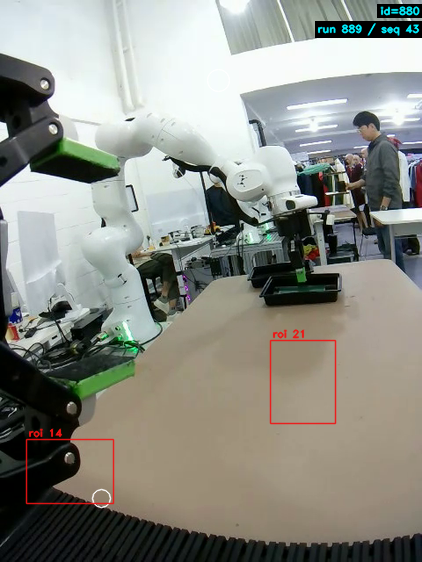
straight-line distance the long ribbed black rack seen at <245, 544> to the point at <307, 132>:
6.99 meters
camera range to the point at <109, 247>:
0.92 meters
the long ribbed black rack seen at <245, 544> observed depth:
0.18 meters
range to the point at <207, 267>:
3.30 meters
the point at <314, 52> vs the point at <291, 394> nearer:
The point at <291, 394>
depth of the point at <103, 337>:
1.03 meters
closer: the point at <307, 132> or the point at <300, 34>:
The point at <300, 34>
